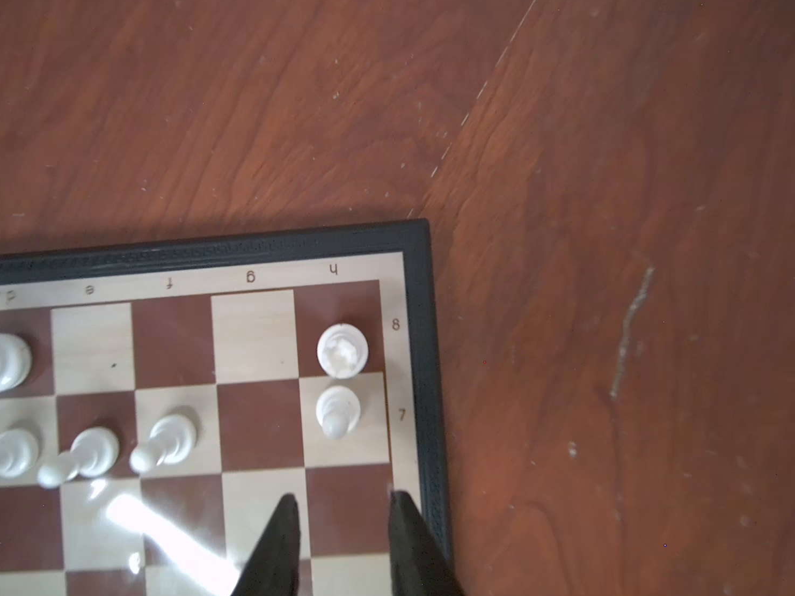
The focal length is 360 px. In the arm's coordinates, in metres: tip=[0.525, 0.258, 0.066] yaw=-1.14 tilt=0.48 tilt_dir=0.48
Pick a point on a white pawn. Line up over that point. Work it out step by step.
White pawn: at (338, 412)
Where the gripper would land: (343, 454)
Gap right in the image: about -0.001 m
Gap up in the image: about 0.014 m
Image right, in the arm's axes = (cos(yaw), sin(yaw)) = (cos(-1.14), sin(-1.14)) = (0.418, -0.909)
Image up, in the arm's axes = (-sin(yaw), cos(yaw)) = (0.909, 0.418)
Move = gap right * image right + gap up * image up = -0.001 * (0.418, -0.909) + 0.014 * (0.909, 0.418) = (0.012, 0.007) m
Target = tip + move = (0.525, 0.258) + (0.012, 0.007) = (0.537, 0.265) m
Length of the move = sqrt(0.012^2 + 0.007^2) = 0.014 m
Lined up to begin with (within 0.02 m)? 0.014 < 0.02, so yes
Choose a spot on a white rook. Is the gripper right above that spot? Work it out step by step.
White rook: at (343, 351)
Where the gripper would land: (343, 454)
Gap right in the image: about 0.000 m
Gap up in the image: about 0.036 m
Image right, in the arm's axes = (cos(yaw), sin(yaw)) = (cos(-1.14), sin(-1.14)) = (0.418, -0.909)
Image up, in the arm's axes = (-sin(yaw), cos(yaw)) = (0.909, 0.418)
Move = gap right * image right + gap up * image up = 0.000 * (0.418, -0.909) + 0.036 * (0.909, 0.418) = (0.033, 0.015) m
Target = tip + move = (0.525, 0.258) + (0.033, 0.015) = (0.558, 0.273) m
Length of the move = sqrt(0.033^2 + 0.015^2) = 0.036 m
Lined up (within 0.02 m)? 0.036 >= 0.02, so no
